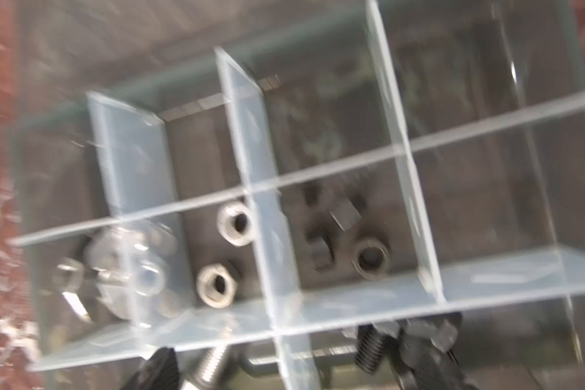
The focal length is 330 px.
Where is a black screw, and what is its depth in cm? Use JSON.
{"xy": [371, 338], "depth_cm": 17.8}
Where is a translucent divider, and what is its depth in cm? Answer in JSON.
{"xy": [432, 269], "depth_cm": 13.5}
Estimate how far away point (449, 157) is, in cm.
18.6
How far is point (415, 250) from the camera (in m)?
0.188
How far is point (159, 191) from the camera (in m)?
0.205
